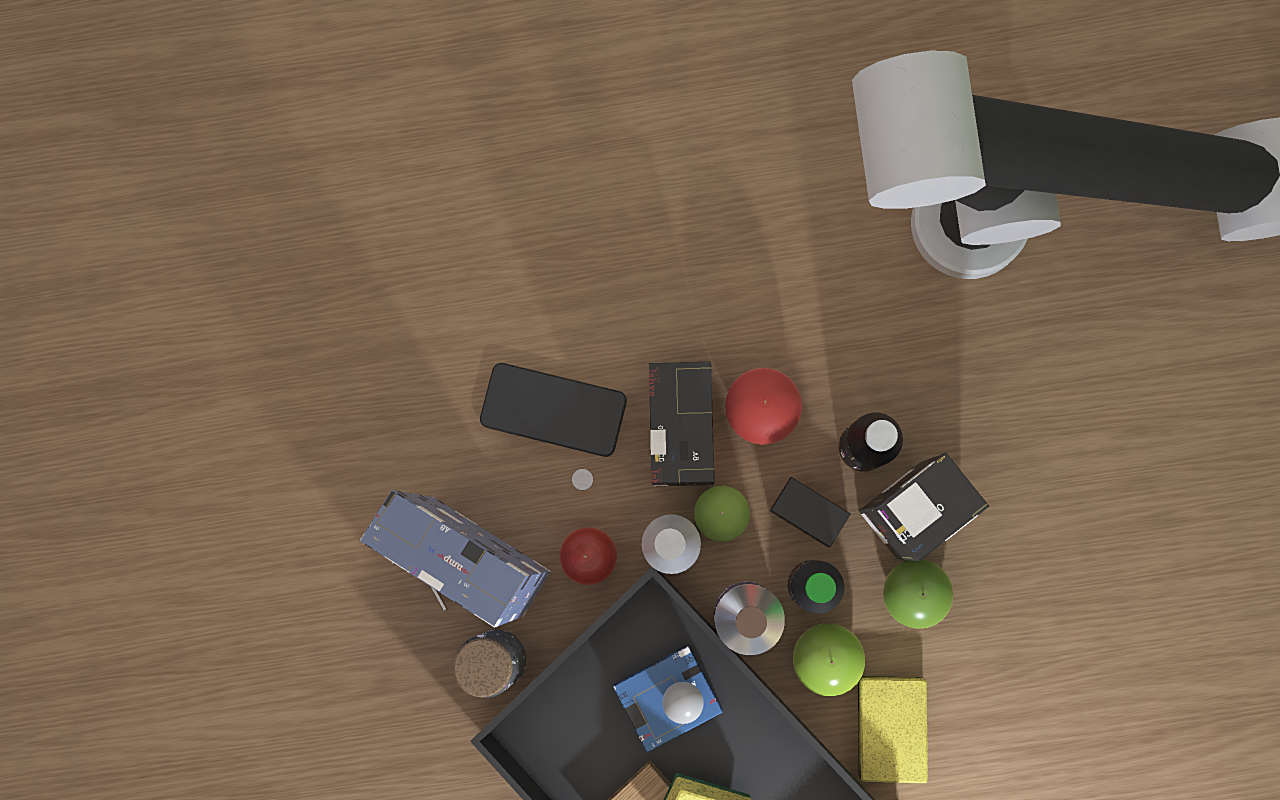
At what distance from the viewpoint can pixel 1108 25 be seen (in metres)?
1.553

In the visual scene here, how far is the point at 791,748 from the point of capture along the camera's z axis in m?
1.483

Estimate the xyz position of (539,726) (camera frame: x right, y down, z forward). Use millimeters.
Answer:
(-109, 353, 1498)

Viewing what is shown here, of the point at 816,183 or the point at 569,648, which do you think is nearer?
the point at 569,648

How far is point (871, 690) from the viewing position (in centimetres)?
146.4

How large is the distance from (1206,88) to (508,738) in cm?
105.1

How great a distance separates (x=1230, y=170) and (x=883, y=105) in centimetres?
43.5

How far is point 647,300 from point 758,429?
20.3 centimetres

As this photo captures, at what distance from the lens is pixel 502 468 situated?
1.532 meters

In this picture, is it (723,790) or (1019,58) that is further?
(1019,58)

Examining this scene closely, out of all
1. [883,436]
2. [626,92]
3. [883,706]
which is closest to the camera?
[883,436]

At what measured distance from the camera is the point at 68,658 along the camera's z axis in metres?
1.532

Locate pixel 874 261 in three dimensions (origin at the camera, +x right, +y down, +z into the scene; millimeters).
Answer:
(260, -154, 1537)

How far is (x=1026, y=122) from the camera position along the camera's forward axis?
1175mm

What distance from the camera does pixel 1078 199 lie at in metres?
1.534

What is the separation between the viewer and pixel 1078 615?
4.879 ft

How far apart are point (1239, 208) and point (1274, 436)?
0.269 m

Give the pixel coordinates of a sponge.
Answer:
(892, 729)
